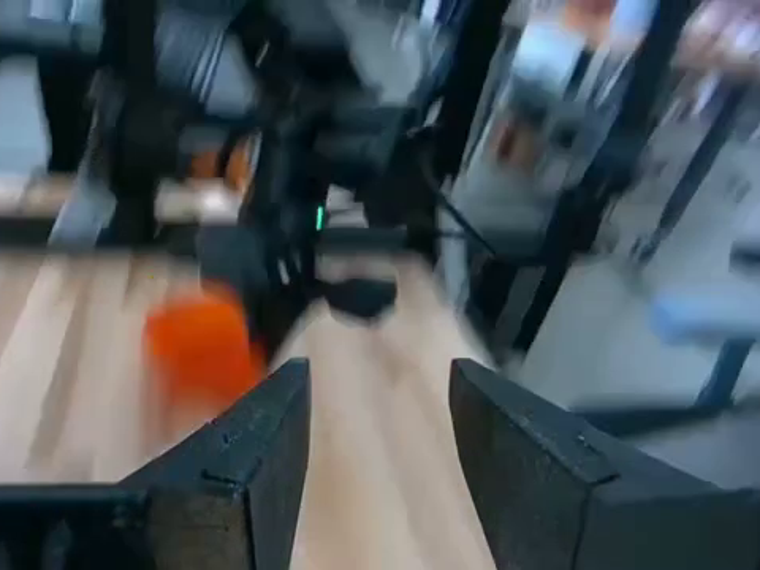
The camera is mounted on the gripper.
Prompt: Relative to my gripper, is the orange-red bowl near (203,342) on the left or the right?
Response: Left, that's it.

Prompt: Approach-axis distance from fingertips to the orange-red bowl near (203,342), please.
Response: Approximately 31.7cm.

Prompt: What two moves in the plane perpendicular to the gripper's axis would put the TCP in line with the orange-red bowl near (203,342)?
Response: Go 12.9cm left and 14.5cm down.

